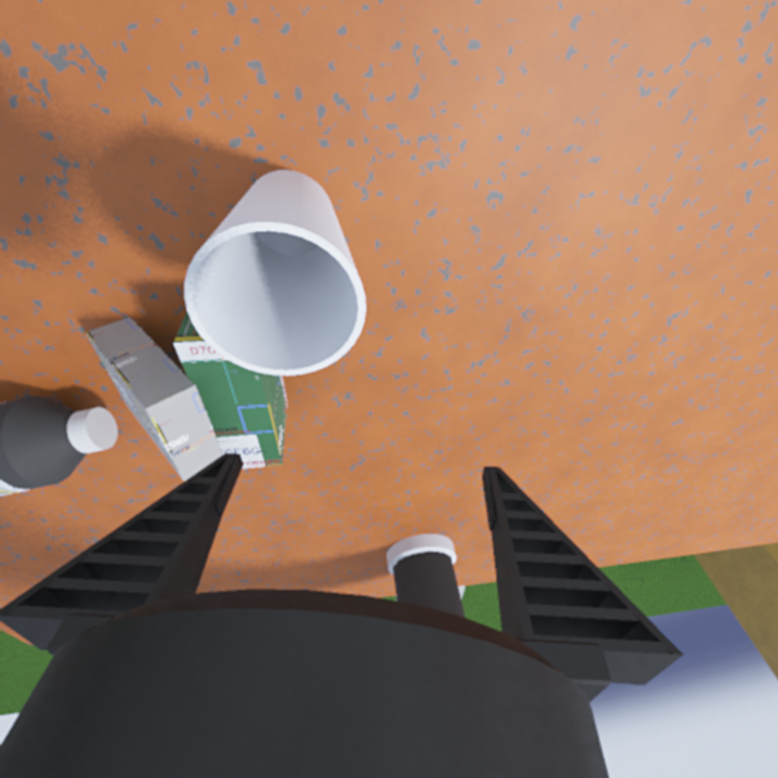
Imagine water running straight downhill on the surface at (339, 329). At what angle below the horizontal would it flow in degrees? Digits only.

84

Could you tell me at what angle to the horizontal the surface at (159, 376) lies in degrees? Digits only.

90

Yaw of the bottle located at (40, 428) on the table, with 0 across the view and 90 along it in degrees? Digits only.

10

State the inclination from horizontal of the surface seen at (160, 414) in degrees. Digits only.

37

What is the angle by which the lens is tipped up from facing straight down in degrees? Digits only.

43

